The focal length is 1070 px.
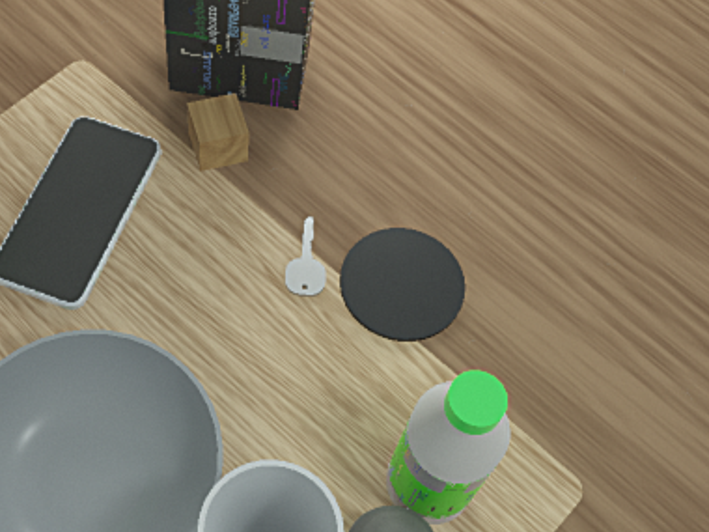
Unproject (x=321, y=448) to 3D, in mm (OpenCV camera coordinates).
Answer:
(-21, 115, 671)

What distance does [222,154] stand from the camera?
0.75 metres

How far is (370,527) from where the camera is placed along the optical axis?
1.973ft

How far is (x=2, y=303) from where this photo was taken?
2.270ft

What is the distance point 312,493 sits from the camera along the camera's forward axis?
56.7 centimetres

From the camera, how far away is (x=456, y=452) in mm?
560

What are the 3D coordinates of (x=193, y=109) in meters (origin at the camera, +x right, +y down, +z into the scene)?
(-0.113, -0.110, 0.739)

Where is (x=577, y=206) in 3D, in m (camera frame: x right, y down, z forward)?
(0.159, -0.043, 0.779)

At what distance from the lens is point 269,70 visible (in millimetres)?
754

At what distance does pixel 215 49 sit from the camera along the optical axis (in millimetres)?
741

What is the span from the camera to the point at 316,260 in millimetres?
730

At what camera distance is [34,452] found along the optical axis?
642 millimetres
